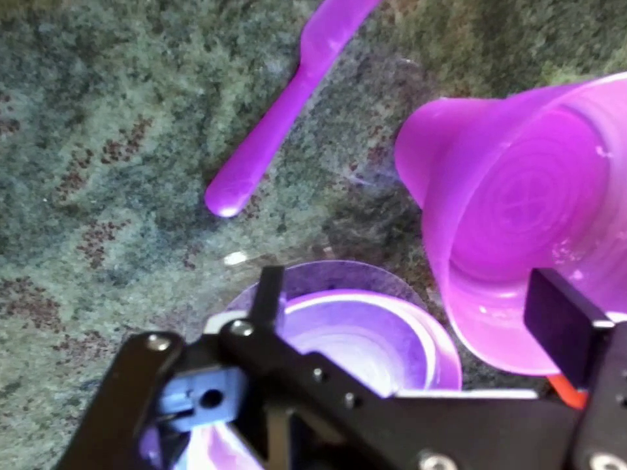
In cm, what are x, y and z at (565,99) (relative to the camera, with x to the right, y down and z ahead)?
(8.0, -4.3, 15.3)

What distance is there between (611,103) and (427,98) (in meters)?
0.107

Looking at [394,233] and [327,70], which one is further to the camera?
[394,233]

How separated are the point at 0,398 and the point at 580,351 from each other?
0.323 meters

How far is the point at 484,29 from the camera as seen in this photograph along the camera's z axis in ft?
0.870

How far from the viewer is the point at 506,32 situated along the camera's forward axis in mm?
268

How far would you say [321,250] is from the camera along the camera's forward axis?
0.301 meters

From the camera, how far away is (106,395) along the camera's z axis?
0.092 meters

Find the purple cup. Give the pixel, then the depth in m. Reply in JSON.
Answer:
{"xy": [553, 202], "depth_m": 0.215}

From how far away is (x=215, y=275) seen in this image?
29.3 cm

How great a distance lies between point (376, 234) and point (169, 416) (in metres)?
0.211

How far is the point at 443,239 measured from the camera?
0.162 m

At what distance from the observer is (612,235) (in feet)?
0.715

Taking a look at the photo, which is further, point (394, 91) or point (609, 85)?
point (394, 91)

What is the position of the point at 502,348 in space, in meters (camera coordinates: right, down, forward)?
(0.077, 0.046, 0.195)

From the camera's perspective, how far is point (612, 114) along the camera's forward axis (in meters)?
0.192

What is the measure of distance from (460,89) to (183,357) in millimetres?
230

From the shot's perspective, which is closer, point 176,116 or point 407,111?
point 176,116
